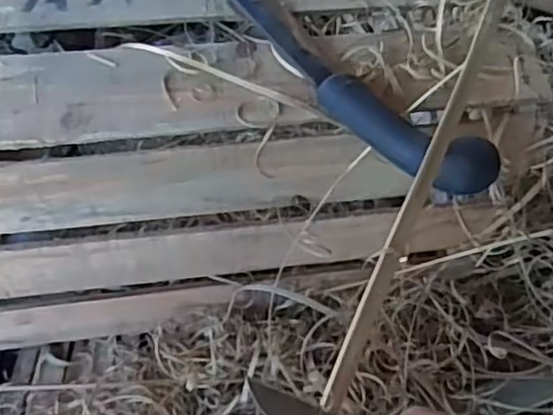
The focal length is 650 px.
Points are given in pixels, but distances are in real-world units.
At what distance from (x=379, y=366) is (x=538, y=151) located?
10.79 inches

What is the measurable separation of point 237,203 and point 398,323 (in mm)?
232

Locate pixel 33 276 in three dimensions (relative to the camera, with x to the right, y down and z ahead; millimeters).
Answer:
(-232, 65, 634)

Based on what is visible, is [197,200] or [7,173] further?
[197,200]

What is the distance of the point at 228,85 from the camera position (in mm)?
514

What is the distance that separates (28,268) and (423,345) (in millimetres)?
407

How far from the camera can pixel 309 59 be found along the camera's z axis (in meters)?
0.515

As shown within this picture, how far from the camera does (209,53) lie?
53.4 cm

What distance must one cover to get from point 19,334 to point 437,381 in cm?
44.6

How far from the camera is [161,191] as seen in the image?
544mm

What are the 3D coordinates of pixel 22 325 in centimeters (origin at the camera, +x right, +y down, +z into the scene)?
(-27.1, 12.5, 71.0)

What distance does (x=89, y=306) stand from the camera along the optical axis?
2.358 feet

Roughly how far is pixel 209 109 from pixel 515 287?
428 millimetres

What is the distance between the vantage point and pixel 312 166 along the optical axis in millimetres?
539

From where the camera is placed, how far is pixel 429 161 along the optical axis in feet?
1.001

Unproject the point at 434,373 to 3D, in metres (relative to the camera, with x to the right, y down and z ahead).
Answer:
(0.161, 0.167, 0.657)

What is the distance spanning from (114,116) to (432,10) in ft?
0.925

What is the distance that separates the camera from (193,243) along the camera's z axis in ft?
2.006

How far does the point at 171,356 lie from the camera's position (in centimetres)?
71.7

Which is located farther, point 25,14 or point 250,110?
point 25,14
